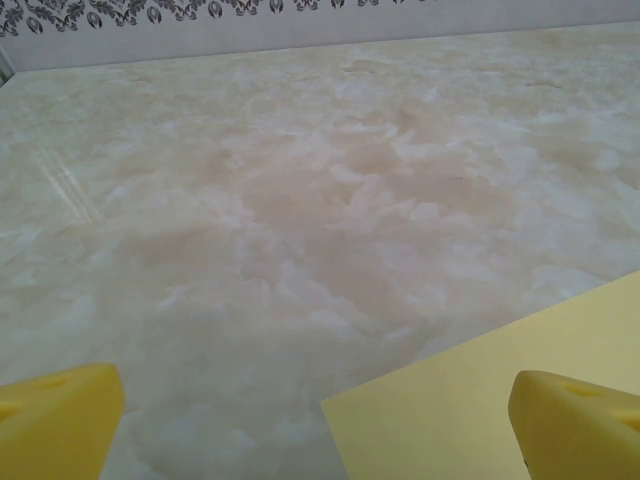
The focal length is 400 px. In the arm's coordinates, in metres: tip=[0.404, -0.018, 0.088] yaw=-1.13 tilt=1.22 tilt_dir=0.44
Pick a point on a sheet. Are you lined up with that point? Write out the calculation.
Sheet: pixel (480, 400)
Going straight down, the gripper lands at: (318, 472)
Error right in the image ≈ 0.067 m
Error up in the image ≈ 0.025 m
Image right, in the arm's axes = (cos(yaw), sin(yaw)) = (cos(-1.13), sin(-1.13)) = (0.427, -0.904)
Image up, in the arm's axes = (-sin(yaw), cos(yaw)) = (0.904, 0.427)
Move = error right × image right + error up × image up = 0.067 × (0.427, -0.904) + 0.025 × (0.904, 0.427) = (0.051, -0.050) m
New position = tip + move = (0.404, -0.018) + (0.051, -0.050) = (0.455, -0.068) m
Length of the move = √(0.051² + (-0.050)²) = 0.071 m
Lined up (within 0.02 m)? 0.071 ≥ 0.02, so no
